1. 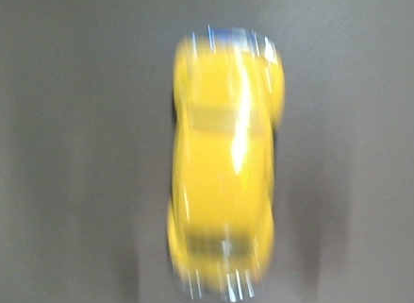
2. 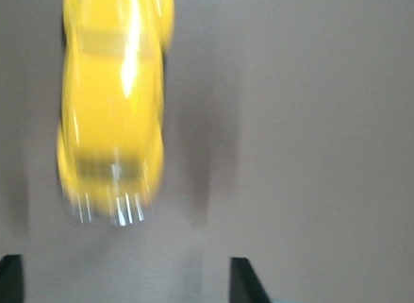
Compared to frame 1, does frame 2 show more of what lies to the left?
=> No.
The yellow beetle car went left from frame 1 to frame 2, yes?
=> Yes.
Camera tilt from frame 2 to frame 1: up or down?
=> Up.
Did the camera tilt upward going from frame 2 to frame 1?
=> Yes.
